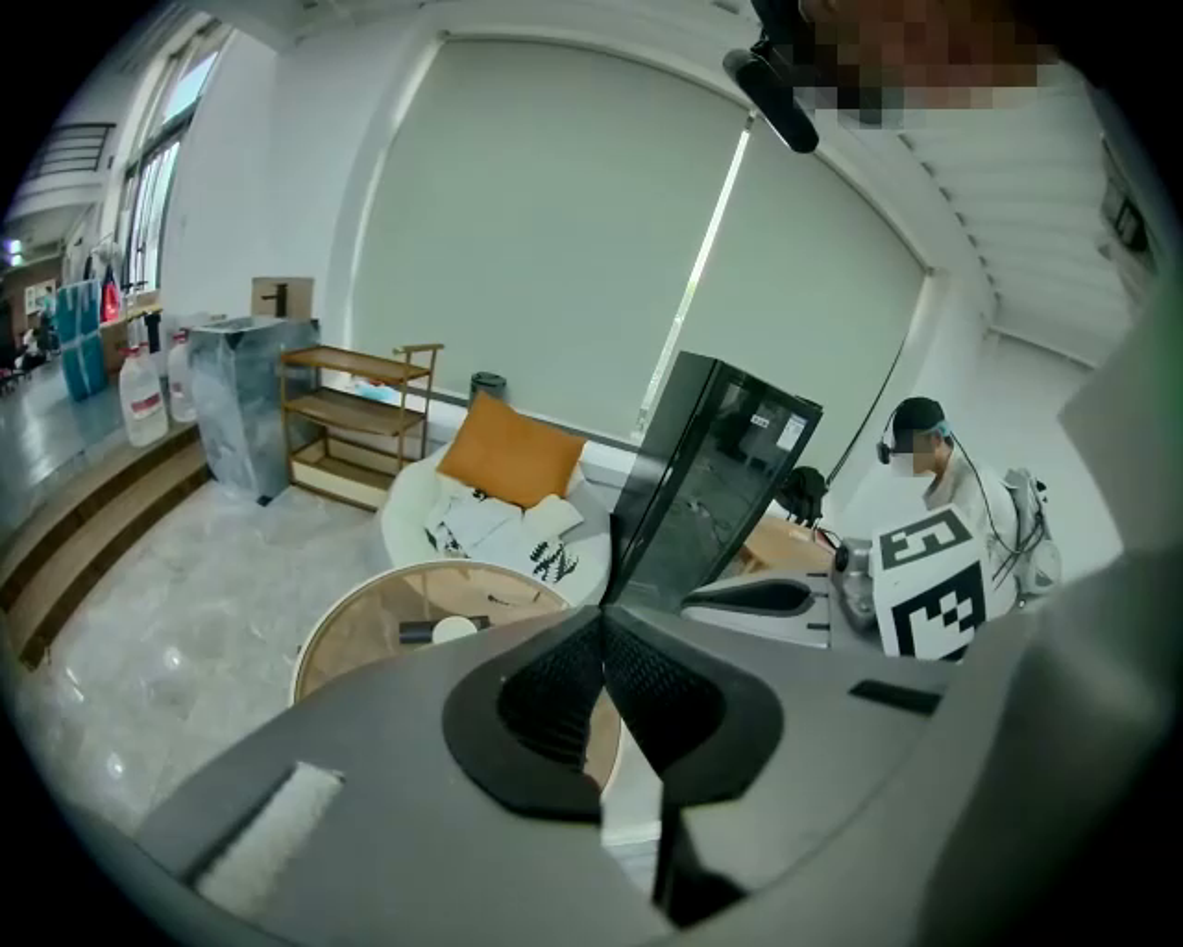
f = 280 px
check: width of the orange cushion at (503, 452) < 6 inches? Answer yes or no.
no
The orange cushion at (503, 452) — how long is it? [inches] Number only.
19.7
